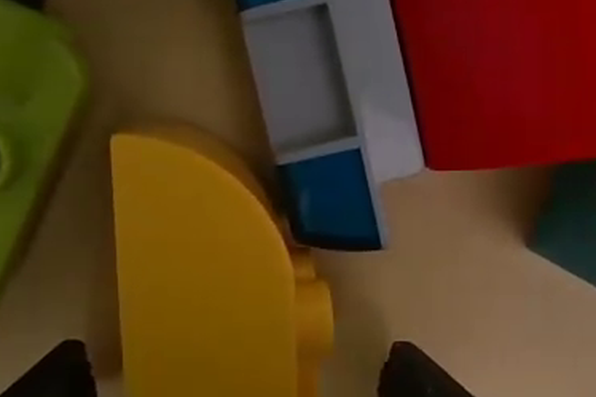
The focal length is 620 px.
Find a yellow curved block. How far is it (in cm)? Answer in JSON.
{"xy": [206, 321], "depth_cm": 6.7}
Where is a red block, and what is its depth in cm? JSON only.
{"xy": [561, 2], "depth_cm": 6.9}
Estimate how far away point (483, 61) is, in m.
0.074
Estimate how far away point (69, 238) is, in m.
0.100
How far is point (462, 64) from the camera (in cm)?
7.6
